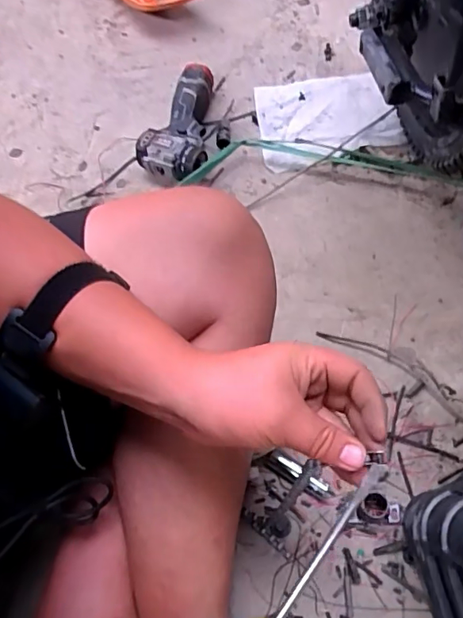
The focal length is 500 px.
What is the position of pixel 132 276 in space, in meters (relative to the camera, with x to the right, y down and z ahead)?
(-0.074, -0.024, 0.390)

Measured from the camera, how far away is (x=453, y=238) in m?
0.689

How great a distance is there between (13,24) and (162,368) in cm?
93.1

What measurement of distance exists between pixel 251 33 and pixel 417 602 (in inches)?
35.11

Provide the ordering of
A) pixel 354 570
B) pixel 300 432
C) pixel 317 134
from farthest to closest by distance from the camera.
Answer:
1. pixel 317 134
2. pixel 354 570
3. pixel 300 432

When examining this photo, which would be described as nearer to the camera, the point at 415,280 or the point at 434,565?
the point at 434,565

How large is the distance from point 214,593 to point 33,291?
31.0cm

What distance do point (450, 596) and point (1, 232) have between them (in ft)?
1.505

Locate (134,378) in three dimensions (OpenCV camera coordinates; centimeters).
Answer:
(-6.1, 4.5, 32.3)

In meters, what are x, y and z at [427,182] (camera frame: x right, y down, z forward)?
(0.293, -0.186, 0.731)

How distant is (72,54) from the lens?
0.922 metres

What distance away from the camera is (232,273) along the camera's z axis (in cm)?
41.7

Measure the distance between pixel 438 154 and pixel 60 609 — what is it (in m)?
0.647

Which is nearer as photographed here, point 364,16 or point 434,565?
point 434,565

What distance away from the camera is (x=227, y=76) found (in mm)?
853

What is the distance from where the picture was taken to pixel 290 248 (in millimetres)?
715

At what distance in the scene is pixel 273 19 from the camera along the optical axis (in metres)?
0.889

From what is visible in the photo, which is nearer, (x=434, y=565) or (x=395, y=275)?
(x=434, y=565)

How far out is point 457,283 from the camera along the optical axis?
26.12 inches

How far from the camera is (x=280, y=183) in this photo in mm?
759

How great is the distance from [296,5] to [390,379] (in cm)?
68.0

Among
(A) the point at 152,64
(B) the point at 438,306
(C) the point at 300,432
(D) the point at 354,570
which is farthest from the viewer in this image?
(A) the point at 152,64

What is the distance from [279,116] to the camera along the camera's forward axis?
0.799 meters
